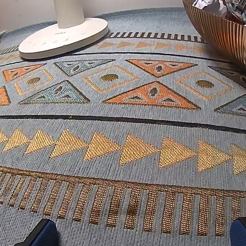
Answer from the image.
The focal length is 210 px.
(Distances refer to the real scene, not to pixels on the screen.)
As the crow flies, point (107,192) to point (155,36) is 26.2cm.
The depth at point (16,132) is 16.8cm.
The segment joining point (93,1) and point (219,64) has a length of 32.2cm.
